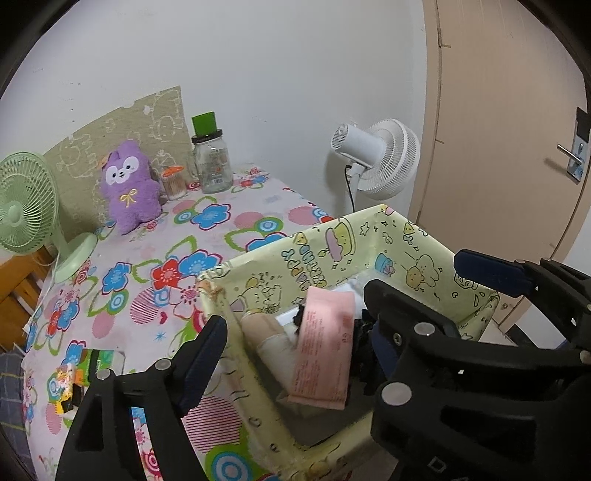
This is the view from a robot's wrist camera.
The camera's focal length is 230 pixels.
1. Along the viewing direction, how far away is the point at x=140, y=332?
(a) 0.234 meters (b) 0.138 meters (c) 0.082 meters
a
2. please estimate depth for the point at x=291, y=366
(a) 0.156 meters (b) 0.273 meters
a
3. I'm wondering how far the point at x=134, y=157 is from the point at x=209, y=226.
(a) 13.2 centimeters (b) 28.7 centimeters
b
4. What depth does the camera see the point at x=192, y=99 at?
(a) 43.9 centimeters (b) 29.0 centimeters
a
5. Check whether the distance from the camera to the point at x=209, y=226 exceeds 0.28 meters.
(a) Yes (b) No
a
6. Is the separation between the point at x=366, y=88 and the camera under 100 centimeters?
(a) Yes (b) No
a
